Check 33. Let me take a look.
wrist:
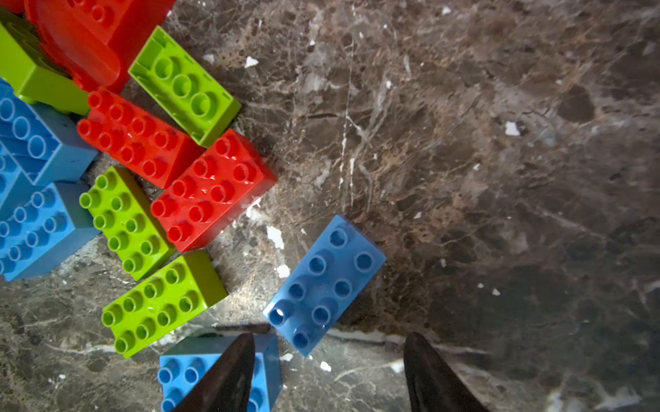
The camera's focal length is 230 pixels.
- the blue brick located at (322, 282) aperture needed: 3.1 cm
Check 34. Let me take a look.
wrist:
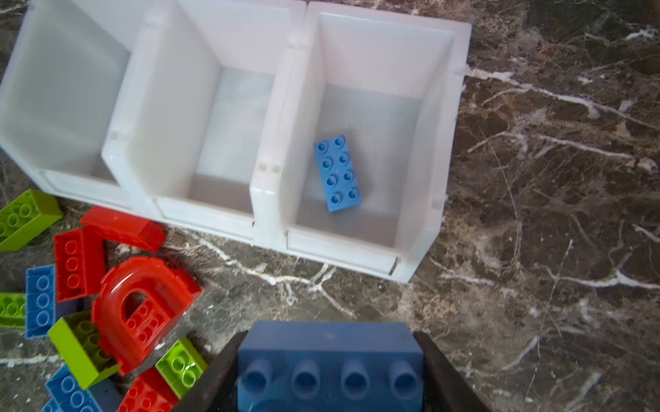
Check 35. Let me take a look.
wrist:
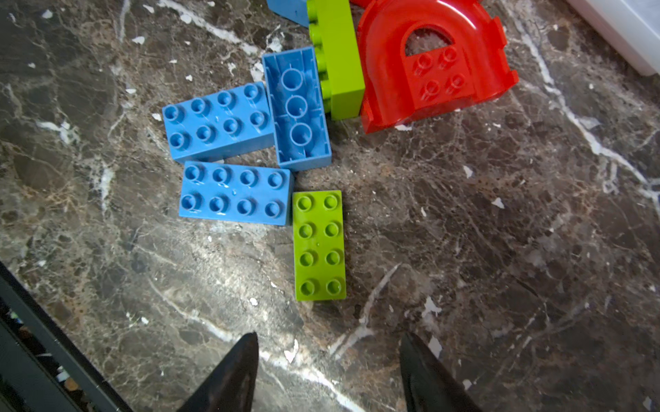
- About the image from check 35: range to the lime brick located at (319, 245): 14.5 cm
